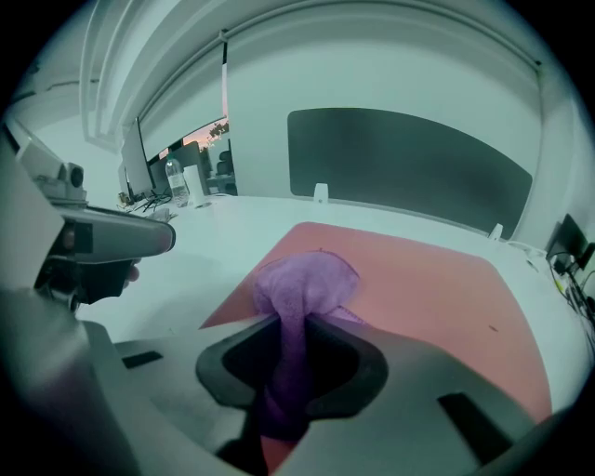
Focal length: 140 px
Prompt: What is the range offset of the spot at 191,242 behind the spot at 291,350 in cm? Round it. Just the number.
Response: 15

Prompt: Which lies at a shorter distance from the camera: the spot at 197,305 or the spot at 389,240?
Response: spot at 197,305

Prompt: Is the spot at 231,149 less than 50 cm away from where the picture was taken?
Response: no

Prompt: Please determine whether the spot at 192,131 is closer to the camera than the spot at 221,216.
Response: no

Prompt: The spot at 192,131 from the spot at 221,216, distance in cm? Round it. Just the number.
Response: 92

